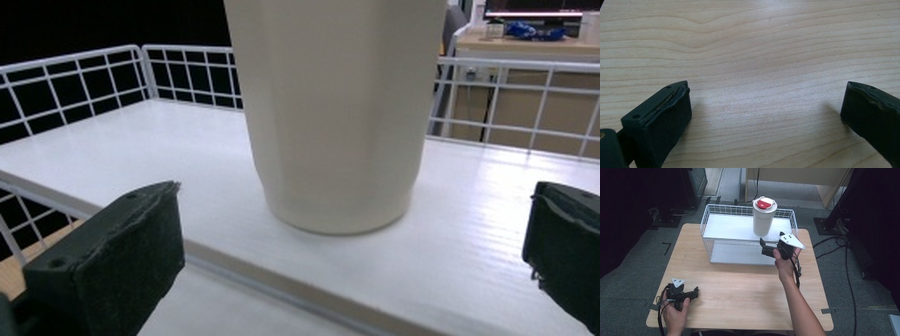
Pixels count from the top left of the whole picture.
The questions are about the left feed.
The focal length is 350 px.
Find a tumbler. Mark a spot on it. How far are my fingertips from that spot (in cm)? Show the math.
Where the fingertips would meet: at (350, 197), depth ~ 11.2 cm
Tumbler: at (336, 98), depth ~ 10.9 cm
Ahead = object depth - fingertip depth = 10.9 - 11.2 = -0.3 cm
Right of the fingertips ~ -0.4 cm
Down from the fingertips ~ -3.1 cm
Distance = sqrt(ahead**2 + right**2 + down**2) = sqrt((-0.3)**2 + (-0.4)**2 + (-3.1)**2) = 3.1 cm
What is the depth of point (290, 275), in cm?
12.0
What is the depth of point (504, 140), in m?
1.41
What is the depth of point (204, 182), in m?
0.18
